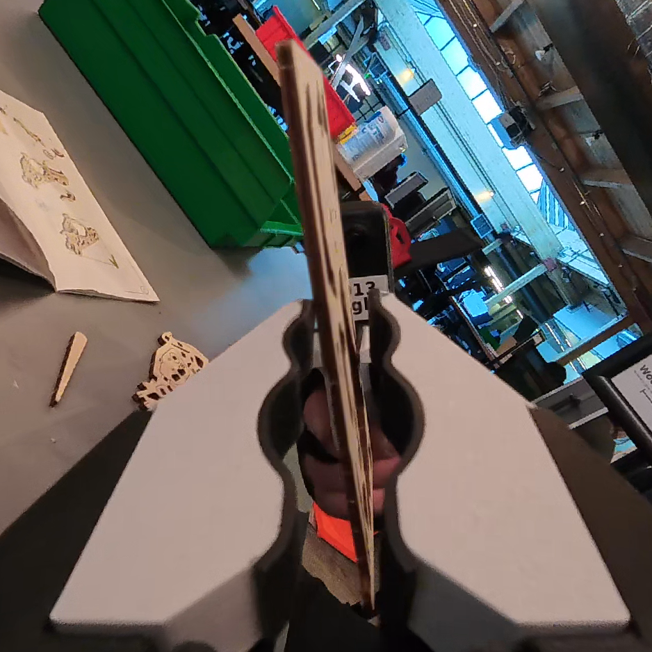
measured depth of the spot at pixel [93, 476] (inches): 3.2
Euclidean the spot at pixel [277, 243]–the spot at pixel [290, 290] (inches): 2.7
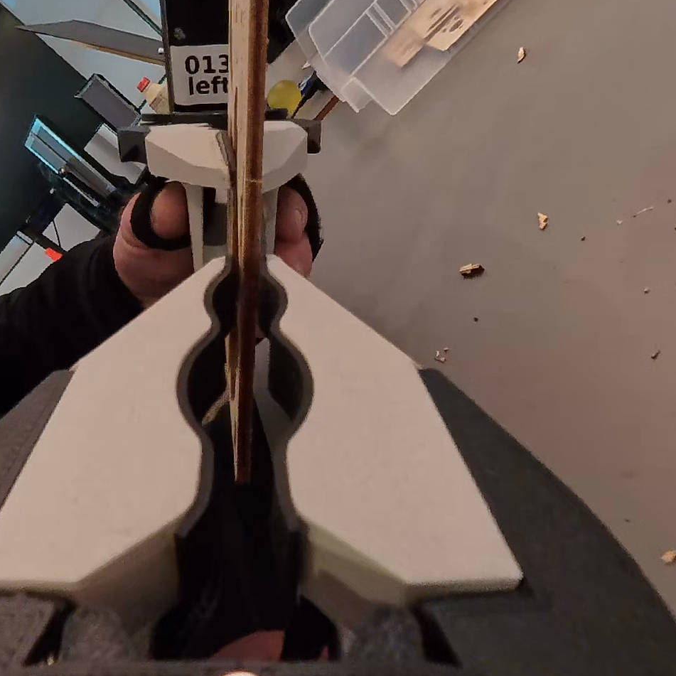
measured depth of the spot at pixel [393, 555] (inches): 2.7
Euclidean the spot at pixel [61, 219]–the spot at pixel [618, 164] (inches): 168.9
